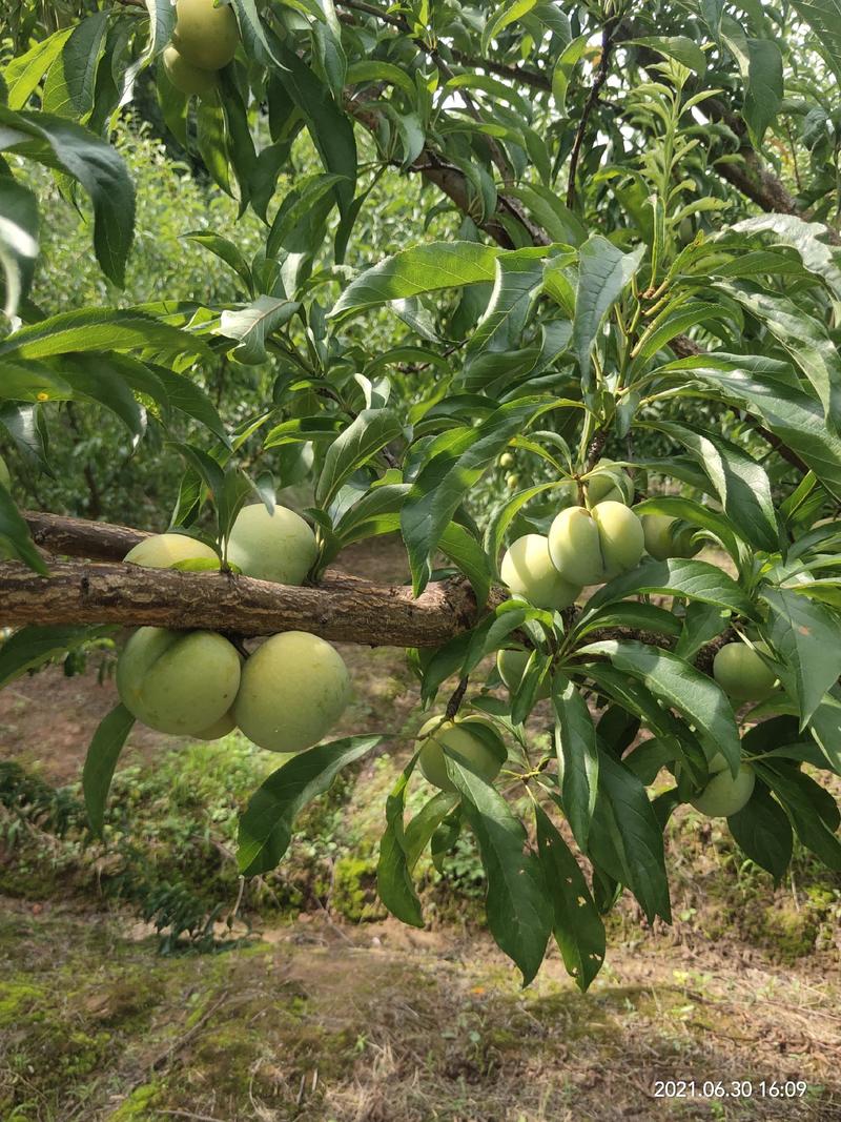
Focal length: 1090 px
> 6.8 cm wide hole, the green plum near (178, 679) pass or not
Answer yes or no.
yes
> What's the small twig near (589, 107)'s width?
0.6 cm
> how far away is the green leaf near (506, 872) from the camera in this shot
45.4 cm
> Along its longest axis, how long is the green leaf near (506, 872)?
10.0 cm
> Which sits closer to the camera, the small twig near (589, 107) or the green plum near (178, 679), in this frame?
the green plum
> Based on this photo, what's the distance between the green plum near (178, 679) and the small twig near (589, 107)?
44.4 cm
